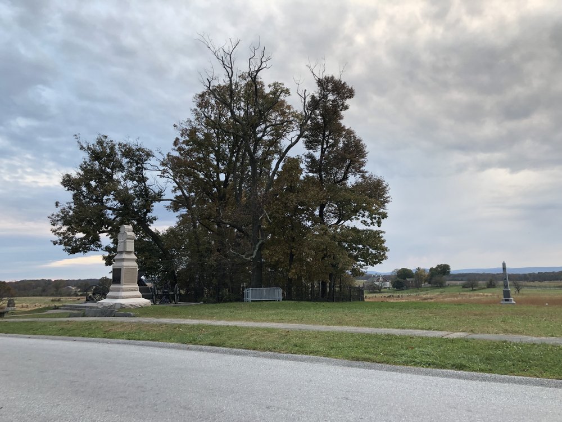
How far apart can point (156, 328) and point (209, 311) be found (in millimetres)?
6225

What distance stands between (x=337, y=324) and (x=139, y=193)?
1022 inches

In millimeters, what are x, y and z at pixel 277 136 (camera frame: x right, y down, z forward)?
(-255, -6132, 34469)

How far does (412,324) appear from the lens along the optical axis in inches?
487

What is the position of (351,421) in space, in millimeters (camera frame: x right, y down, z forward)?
(771, 2296, 4578)

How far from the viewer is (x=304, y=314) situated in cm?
1727

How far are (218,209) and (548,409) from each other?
1164 inches

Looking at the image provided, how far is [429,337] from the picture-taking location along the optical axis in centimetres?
959

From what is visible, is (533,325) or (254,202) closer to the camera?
(533,325)

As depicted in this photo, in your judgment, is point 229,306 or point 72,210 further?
point 72,210

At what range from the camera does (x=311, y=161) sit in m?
36.2

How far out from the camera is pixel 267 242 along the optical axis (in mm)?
31844

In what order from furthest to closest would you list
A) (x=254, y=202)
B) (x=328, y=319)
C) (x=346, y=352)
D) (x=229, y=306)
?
(x=254, y=202), (x=229, y=306), (x=328, y=319), (x=346, y=352)

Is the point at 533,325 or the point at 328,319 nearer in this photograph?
the point at 533,325

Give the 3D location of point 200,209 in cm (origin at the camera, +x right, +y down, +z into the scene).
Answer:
(-634, -11, 3312)

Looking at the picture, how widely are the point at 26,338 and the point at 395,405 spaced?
1294 cm

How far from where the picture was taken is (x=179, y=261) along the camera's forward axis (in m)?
33.2

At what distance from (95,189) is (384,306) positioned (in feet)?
77.7

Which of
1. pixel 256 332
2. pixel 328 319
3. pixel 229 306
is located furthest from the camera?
pixel 229 306

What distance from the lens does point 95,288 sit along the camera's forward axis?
33.7 m

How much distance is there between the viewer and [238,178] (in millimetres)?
36031

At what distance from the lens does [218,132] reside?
35125mm

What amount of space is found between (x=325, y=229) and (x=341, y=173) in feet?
29.2
